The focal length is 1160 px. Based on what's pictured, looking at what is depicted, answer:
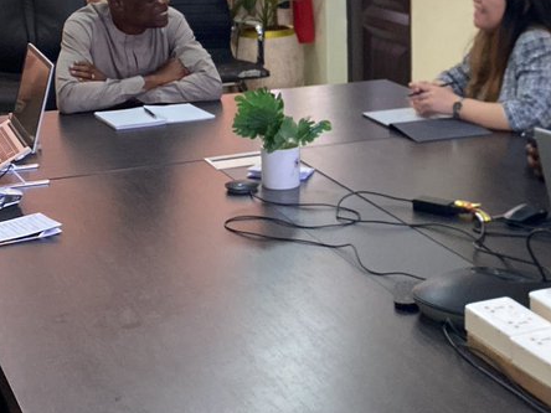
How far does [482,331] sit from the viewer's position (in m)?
1.69

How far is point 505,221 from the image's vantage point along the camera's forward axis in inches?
91.3

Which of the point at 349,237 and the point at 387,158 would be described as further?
the point at 387,158

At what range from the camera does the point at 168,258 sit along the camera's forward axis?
223 centimetres

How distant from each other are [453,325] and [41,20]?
4.29 metres

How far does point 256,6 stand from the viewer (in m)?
6.45

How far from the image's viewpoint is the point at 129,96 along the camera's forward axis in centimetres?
361

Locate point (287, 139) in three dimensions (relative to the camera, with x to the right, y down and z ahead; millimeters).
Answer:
(26, -146, 2554)

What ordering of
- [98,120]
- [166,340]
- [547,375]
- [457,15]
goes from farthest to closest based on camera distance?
1. [457,15]
2. [98,120]
3. [166,340]
4. [547,375]

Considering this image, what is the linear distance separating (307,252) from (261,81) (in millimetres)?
4128

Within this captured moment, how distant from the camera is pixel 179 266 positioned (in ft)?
7.16

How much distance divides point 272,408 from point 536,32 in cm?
188

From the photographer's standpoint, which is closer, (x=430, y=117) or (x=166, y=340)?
(x=166, y=340)

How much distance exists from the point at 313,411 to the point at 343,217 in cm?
89

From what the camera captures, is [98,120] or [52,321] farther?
[98,120]

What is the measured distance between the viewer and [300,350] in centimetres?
178

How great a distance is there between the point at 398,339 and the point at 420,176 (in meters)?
0.97

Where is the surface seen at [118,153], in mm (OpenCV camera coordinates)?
(-399, -140, 3084)

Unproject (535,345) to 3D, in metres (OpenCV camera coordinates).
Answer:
(0.35, 0.19, 1.58)

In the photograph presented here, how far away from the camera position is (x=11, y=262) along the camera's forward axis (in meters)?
2.27

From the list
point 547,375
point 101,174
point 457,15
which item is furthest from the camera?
point 457,15

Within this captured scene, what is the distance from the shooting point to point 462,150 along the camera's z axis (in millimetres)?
2951

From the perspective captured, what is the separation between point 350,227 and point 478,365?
2.36 feet
